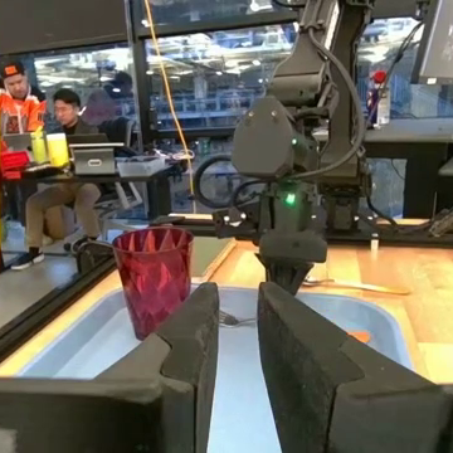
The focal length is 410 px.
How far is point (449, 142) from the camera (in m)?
1.095
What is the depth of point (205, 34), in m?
3.319
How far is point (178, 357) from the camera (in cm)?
6.5
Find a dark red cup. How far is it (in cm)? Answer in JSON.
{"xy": [157, 288], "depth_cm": 44.0}
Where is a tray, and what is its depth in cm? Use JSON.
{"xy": [98, 340], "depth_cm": 46.0}
